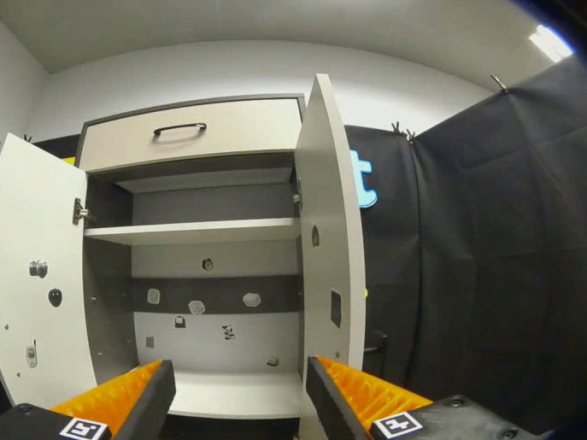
If you stretched a string from the point at (241, 349) straight to the point at (314, 261), how long would it be, in metres?
Answer: 0.49 m.
If you stretched a string from the point at (149, 82) straight to the point at (156, 141), how long would it be, in metres?
Answer: 1.15 m.
If you stretched a string from the point at (122, 77) straight to the point at (449, 308), how long would it be, in metres?
Answer: 2.07 m.
In this picture, how far from the camera is the point at (314, 261), in metres?
Answer: 0.39 m.
Estimate the distance between the camera and the point at (382, 243). [metres]
Answer: 0.97 m.
Can you tell how far the point at (449, 308) is from the camera, in metres?
Answer: 0.83 m.
